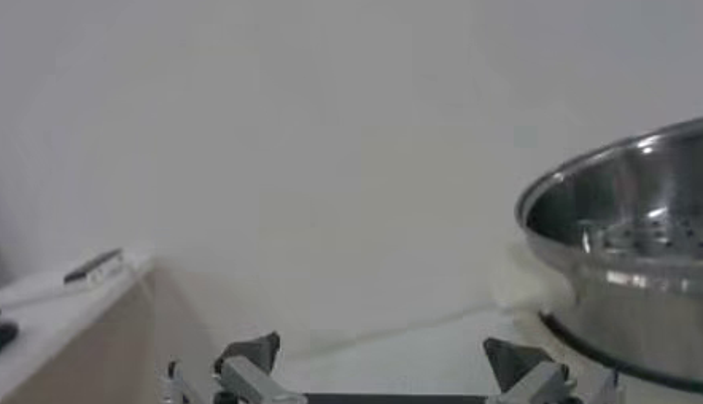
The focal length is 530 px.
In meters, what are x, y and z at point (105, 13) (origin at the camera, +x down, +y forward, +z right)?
(-0.232, 0.660, -0.304)

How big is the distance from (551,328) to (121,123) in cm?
58.3

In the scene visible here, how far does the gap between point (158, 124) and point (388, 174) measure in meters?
0.30

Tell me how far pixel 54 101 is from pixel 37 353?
0.35m

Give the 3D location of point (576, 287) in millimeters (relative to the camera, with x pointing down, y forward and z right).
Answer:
(49, 299, 130)

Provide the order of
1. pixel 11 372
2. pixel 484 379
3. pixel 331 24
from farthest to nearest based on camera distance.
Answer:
pixel 331 24, pixel 484 379, pixel 11 372

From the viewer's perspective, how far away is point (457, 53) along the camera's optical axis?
0.63 meters

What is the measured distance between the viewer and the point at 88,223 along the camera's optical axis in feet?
2.36

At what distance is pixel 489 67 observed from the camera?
0.63 meters

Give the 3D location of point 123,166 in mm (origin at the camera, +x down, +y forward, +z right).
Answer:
(-47, 698, -301)

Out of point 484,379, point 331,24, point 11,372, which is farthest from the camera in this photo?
point 331,24

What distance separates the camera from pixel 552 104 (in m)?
0.63

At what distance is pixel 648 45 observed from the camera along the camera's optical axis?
61.1 cm

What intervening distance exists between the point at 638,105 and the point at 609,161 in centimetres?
21.1

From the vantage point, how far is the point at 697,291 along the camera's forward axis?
0.24m

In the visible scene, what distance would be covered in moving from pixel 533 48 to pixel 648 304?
0.44 metres

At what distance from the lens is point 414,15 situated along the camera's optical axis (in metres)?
0.63

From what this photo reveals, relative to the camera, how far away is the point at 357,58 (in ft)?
2.11

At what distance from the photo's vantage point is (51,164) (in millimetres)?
708

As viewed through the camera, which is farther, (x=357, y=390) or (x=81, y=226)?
(x=81, y=226)

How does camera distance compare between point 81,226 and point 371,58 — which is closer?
point 371,58

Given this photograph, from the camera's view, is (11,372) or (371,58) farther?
(371,58)

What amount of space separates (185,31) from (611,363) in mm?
589
